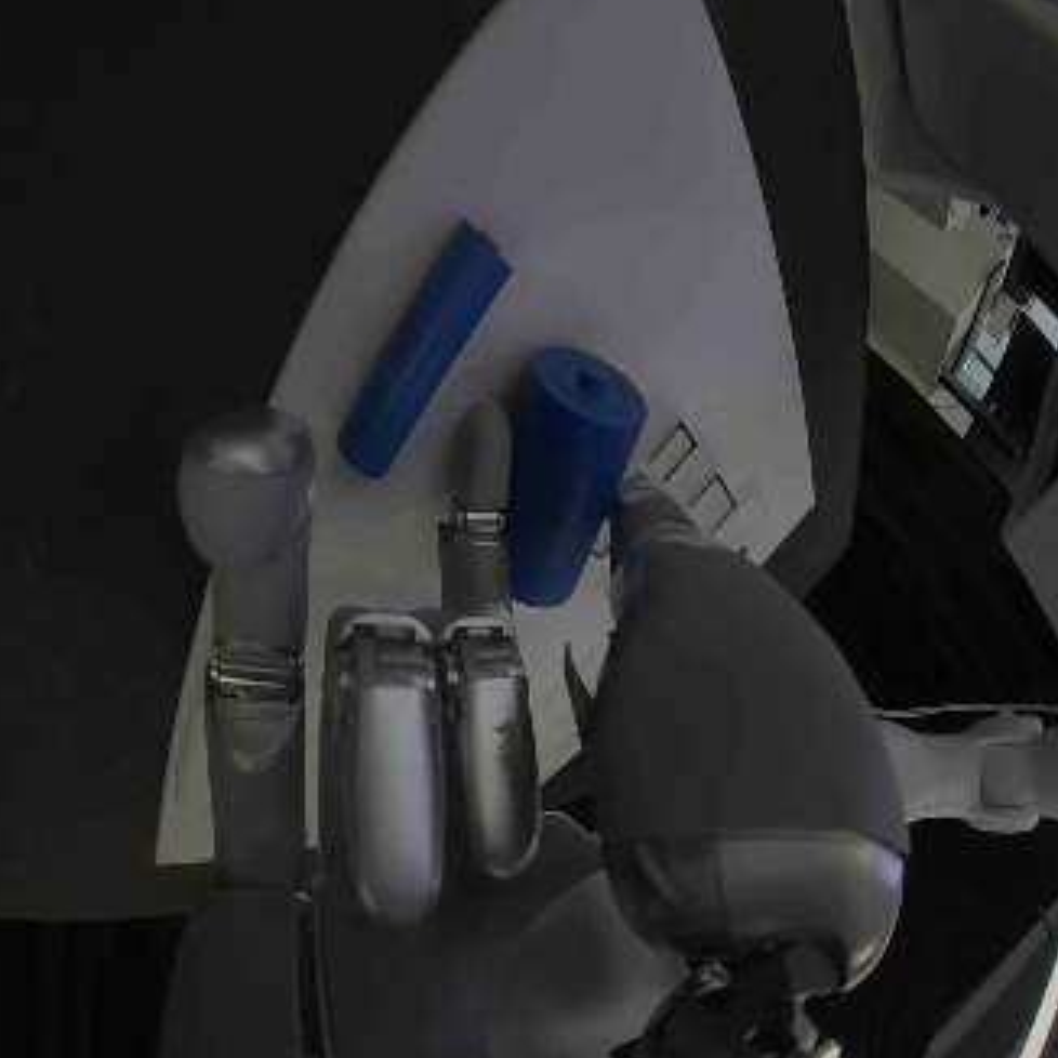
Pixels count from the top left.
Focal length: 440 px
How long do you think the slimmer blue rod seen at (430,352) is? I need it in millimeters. My estimate is 52 millimeters.
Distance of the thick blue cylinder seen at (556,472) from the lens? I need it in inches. It's about 4.3 inches away.
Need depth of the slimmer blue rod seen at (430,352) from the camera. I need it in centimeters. Approximately 8.8 centimeters.
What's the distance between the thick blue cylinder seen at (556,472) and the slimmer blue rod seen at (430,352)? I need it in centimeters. That's roughly 3.9 centimeters.
